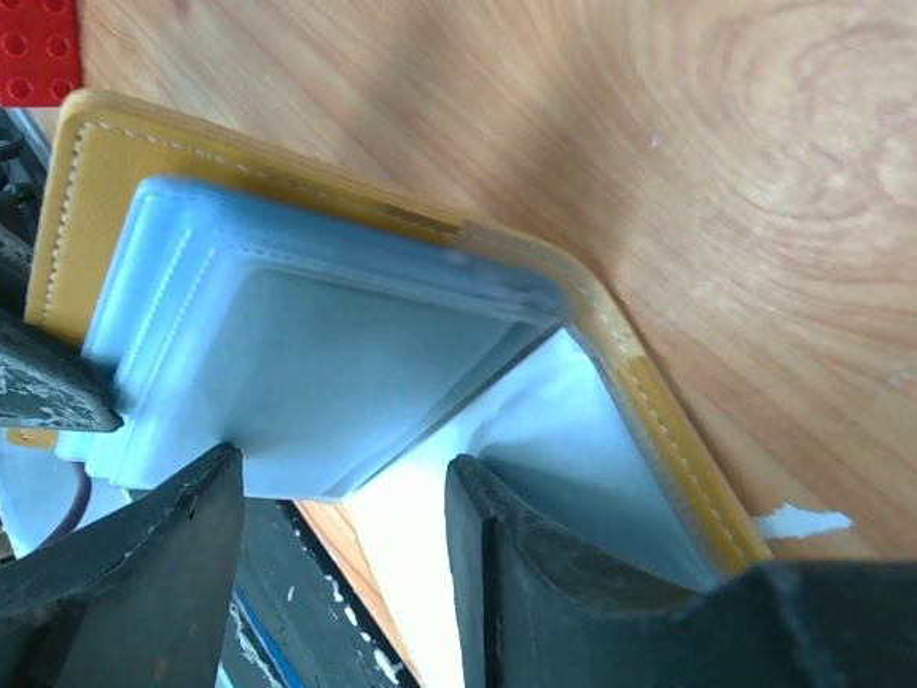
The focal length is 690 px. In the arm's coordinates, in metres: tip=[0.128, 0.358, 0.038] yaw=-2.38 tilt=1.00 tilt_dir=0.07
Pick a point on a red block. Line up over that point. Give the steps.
Red block: pixel (8, 35)
Going straight down, the gripper lands at: (344, 460)
Offset right in the image ≈ -0.202 m
Offset up in the image ≈ 0.111 m
Image right, in the arm's axes = (cos(yaw), sin(yaw)) = (cos(-2.38), sin(-2.38)) = (-0.724, -0.690)
Image up, in the arm's axes = (-sin(yaw), cos(yaw)) = (0.690, -0.724)
Move = offset right · image right + offset up · image up = -0.202 · (-0.724, -0.690) + 0.111 · (0.690, -0.724) = (0.223, 0.059) m
Goal = tip + move = (0.128, 0.358) + (0.223, 0.059) = (0.351, 0.417) m
Distance to move = √(0.223² + 0.059²) = 0.231 m
Lined up before moving (within 0.02 m)? 0.231 ≥ 0.02, so no
